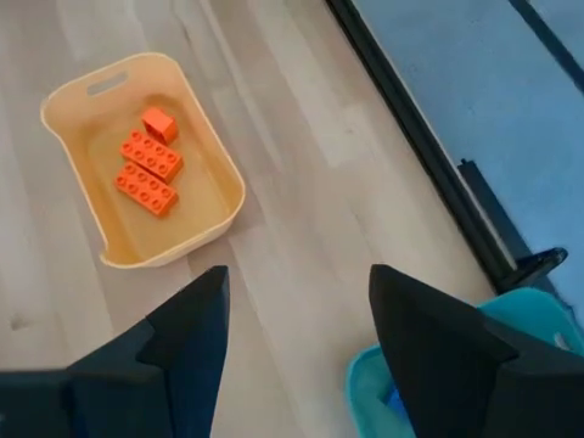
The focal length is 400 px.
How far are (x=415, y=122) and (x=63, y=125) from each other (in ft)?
1.306

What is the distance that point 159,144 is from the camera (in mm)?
431

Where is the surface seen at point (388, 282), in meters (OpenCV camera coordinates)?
(0.022, 0.015, 0.093)

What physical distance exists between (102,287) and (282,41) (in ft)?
1.227

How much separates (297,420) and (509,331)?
14.33 inches

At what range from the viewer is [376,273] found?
0.104 m

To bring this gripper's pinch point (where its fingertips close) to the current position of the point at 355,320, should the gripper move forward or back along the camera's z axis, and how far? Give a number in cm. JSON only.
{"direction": "forward", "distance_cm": 30.9}

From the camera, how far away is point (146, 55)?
1.295ft

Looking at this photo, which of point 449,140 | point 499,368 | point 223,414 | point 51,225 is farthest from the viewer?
point 449,140

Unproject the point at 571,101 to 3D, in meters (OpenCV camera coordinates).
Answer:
(1.030, -0.435, 1.526)

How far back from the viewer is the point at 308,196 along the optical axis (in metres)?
0.453

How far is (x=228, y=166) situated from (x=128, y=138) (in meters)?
0.155

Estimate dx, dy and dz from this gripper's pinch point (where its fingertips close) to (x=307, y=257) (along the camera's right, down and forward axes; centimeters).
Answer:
(1.4, 2.4, 32.3)

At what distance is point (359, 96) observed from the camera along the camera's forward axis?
1.628 feet

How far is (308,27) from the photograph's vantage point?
0.521 meters

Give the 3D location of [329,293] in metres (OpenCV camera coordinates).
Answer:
(0.039, 0.080, 0.424)

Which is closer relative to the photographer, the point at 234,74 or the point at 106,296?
the point at 106,296

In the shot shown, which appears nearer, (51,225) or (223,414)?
(223,414)

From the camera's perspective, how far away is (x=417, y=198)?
46.4 cm

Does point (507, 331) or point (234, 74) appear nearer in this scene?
point (507, 331)

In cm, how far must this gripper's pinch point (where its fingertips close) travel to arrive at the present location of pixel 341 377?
32.8

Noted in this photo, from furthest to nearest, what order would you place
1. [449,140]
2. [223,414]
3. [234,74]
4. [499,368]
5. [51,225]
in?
1. [449,140]
2. [234,74]
3. [51,225]
4. [223,414]
5. [499,368]

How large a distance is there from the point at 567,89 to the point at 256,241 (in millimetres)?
1620

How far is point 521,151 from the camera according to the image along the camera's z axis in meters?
1.442

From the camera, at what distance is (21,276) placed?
396 millimetres

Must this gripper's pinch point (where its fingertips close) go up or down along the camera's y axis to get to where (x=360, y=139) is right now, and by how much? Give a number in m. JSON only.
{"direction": "up", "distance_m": 0.114}

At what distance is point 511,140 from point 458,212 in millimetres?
1190
